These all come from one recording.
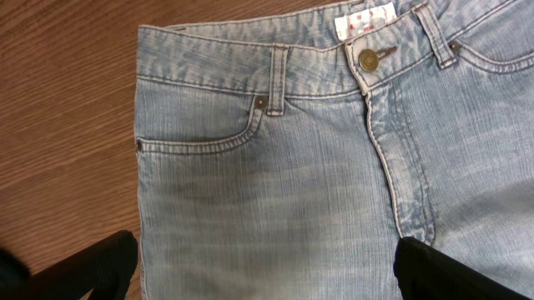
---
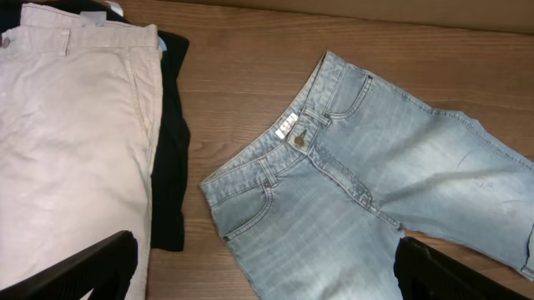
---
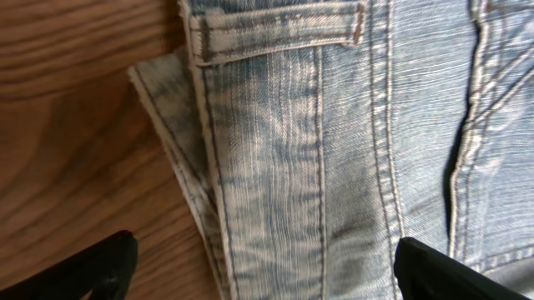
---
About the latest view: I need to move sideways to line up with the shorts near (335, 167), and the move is three centimetres right.
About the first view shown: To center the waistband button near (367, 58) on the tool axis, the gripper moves eight centimetres right and four centimetres up.
